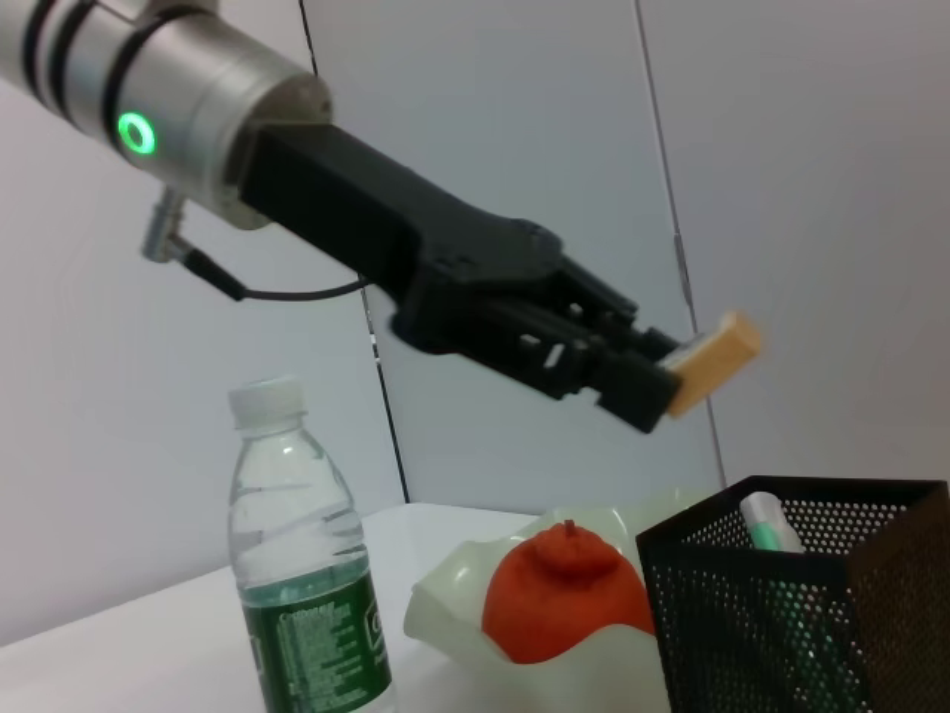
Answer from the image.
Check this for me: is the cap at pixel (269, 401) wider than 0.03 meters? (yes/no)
no

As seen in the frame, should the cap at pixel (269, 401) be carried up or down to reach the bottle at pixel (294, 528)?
down

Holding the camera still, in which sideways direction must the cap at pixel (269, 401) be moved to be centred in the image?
right

